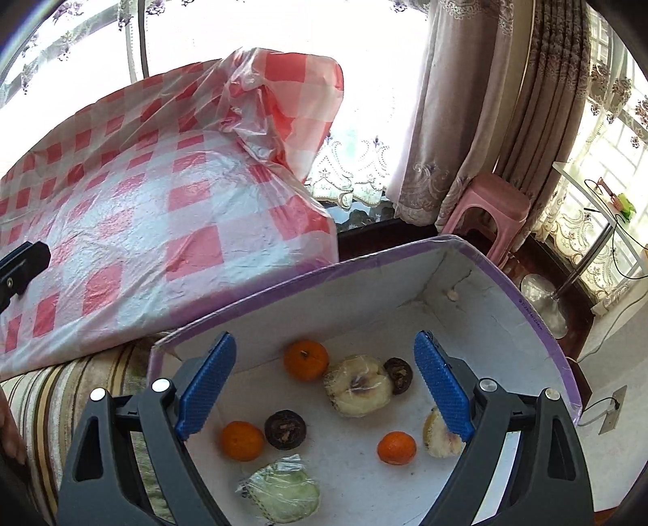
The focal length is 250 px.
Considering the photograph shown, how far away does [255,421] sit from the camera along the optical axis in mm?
212

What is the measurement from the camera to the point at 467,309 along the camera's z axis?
10.01 inches

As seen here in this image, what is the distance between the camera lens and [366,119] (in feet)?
2.81

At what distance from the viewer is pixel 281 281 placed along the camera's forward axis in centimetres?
19.7

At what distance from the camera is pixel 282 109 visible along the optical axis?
289 mm

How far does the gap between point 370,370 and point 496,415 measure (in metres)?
0.18

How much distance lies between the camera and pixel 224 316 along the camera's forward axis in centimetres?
17.1

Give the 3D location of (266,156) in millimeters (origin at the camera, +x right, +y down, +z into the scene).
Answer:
(-76, -144, 292)

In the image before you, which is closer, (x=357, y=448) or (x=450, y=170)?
(x=357, y=448)

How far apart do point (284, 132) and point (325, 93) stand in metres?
0.08

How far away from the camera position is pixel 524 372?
18.5 cm

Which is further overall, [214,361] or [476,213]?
[476,213]

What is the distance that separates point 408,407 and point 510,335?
13.5cm

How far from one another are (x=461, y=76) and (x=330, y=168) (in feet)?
2.22

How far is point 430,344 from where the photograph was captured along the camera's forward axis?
0.10 meters

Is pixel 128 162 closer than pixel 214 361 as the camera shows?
No

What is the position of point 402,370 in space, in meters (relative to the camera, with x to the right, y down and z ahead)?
(0.080, 0.106, 0.235)
